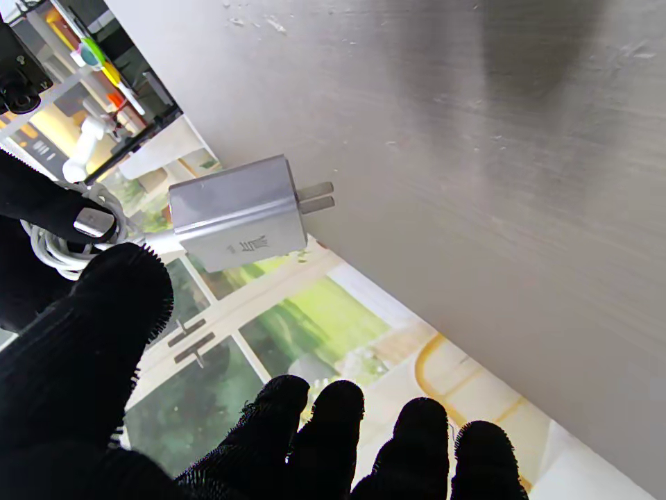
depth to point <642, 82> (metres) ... 0.134
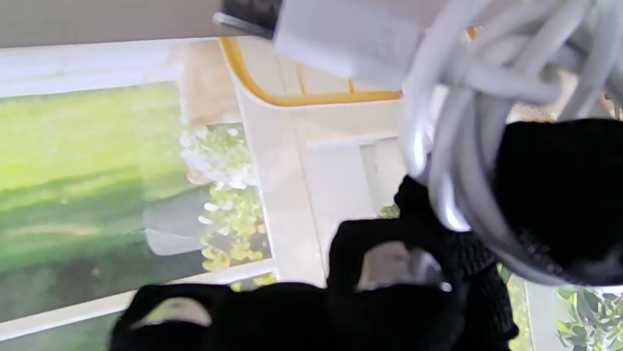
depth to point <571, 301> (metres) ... 0.565
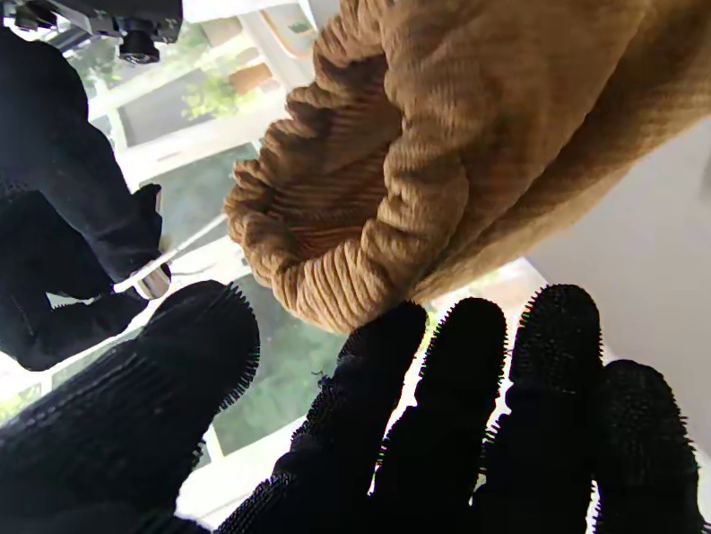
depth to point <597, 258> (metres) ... 0.444
